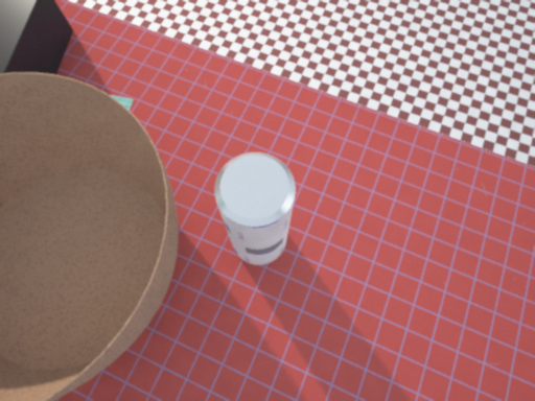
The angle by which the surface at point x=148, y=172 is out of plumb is 17°.
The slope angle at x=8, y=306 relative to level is 0°.
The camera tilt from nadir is 21°.
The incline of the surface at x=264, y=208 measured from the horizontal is 0°.
